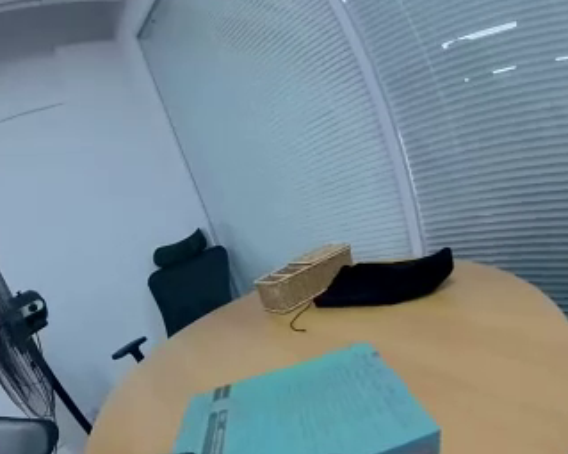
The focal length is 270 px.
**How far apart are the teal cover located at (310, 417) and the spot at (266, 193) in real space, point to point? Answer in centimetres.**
105.5 cm.

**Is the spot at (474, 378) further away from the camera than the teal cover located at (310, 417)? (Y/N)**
Y.

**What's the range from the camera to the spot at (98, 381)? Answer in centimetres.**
110.1 cm.

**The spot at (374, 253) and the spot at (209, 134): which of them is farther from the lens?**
The spot at (209, 134).

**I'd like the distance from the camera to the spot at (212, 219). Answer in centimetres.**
152.4 cm.

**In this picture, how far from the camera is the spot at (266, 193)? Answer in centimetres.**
120.3 cm.

